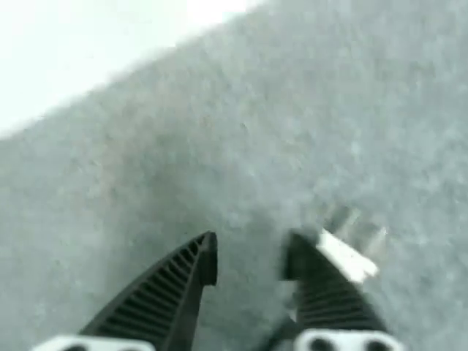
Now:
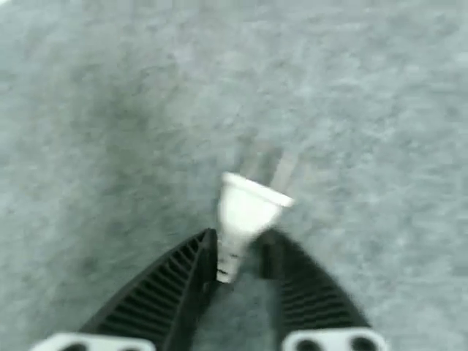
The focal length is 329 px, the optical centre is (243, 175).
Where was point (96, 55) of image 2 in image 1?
[180, 126]
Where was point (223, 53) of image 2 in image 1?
[286, 124]
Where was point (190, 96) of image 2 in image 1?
[259, 159]
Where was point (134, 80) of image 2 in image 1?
[211, 145]
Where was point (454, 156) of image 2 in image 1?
out of view
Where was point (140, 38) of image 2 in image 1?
[217, 112]
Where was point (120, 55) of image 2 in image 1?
[200, 126]
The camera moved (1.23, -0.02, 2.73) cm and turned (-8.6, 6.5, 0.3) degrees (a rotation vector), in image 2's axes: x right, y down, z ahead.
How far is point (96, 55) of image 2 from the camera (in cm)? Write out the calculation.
Same point in image 1: (180, 126)
Lens distortion: small
Without the rotation = (180, 126) rotated by (8.6, -6.5, -0.3) degrees = (137, 72)
Shift in x = 137 - 96 = 41 px
Pixels from centre = 137 - 243 = -106 px
Depth = (focal length * move right - pixels from centre * move ahead) / shift = (329 * 1.23 - (-106) * 2.73) / 41 = (404.67 - (-289.38)) / 41 = 694.05 / 41 = 16.9 cm
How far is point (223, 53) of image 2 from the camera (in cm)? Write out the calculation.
Same point in image 1: (286, 124)
Lens distortion: small
Without the rotation = (286, 124) rotated by (8.6, -6.5, -0.3) degrees = (249, 72)
Shift in x = 249 - 223 = 26 px
Pixels from centre = 249 - 243 = 6 px
Depth = (focal length * move right - pixels from centre * move ahead) / shift = (329 * 1.23 - 6 * 2.73) / 26 = (404.67 - 16.38) / 26 = 388.29 / 26 = 14.9 cm
